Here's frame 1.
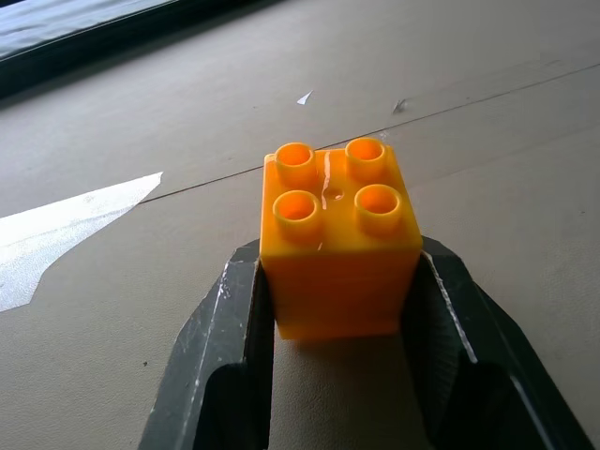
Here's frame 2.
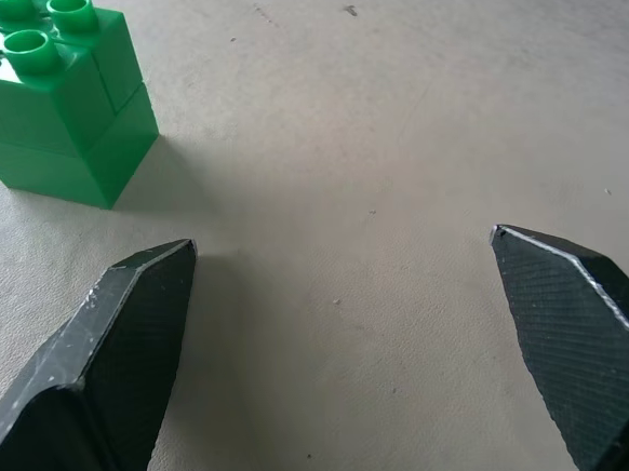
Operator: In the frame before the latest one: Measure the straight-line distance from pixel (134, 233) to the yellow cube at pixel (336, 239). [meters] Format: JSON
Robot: {"estimate_m": 0.107}
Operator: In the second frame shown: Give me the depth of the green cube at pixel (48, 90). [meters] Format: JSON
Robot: {"estimate_m": 0.083}
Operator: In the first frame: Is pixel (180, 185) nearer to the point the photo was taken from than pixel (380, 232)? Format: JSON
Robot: {"estimate": false}
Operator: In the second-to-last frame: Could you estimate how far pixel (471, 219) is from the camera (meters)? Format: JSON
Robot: {"estimate_m": 0.121}
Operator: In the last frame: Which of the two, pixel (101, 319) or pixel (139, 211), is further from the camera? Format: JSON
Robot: {"estimate": "pixel (139, 211)"}
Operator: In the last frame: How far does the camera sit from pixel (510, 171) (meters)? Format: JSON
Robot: {"estimate_m": 0.129}
